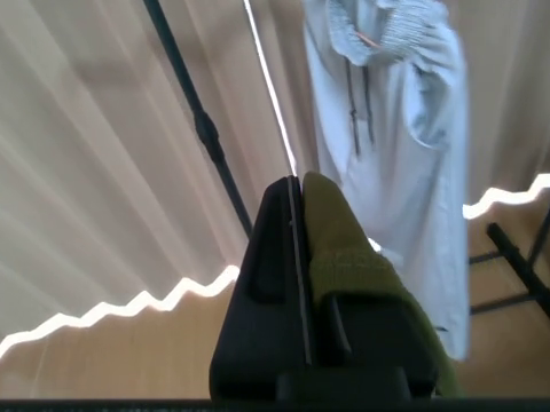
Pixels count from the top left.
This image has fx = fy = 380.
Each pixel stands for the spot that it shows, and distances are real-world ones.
Euclidean distance the spot at (547, 102) to the spot at (228, 92)	34.9 in
larger camera distance the spot at (473, 32) or the spot at (45, 371)	the spot at (45, 371)
the spot at (133, 338) distance from lens	53.8 in
camera depth of the spot at (228, 92)	35.7 in
the spot at (246, 88) vs the spot at (455, 128) depth delta	17.4 in
